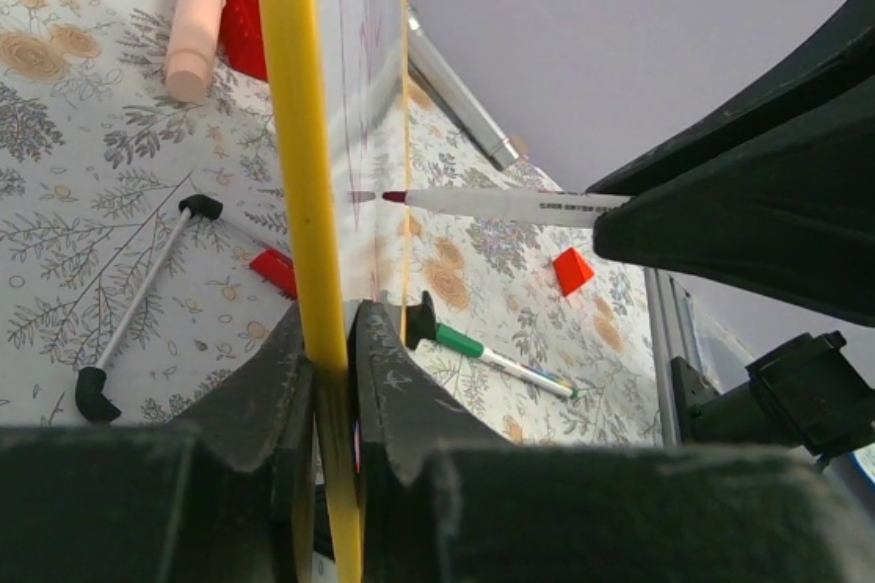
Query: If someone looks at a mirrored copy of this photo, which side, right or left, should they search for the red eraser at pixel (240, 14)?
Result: right
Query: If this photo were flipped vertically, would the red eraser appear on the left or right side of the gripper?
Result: left
